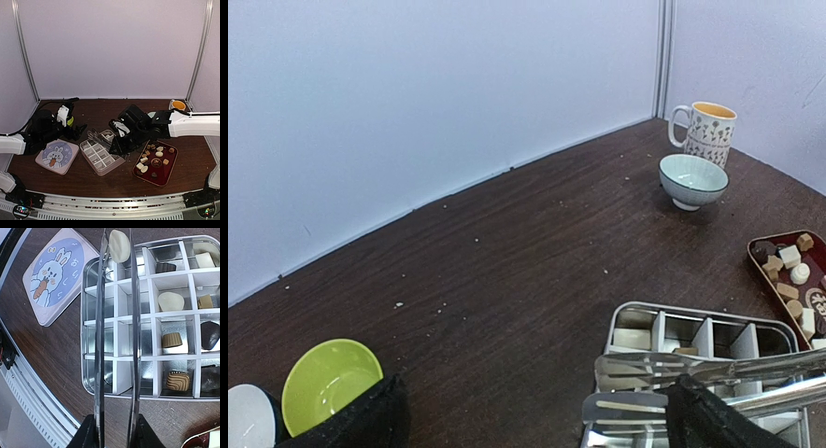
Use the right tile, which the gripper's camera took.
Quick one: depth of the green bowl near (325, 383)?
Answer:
Roughly 0.244 metres.
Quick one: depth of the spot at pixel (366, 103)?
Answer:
Roughly 0.392 metres.
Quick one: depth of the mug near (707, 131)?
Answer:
Roughly 0.477 metres.
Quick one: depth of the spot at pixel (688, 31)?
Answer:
Roughly 0.618 metres.
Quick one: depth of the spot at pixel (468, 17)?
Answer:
Roughly 0.412 metres.
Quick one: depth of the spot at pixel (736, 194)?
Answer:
Roughly 0.478 metres.
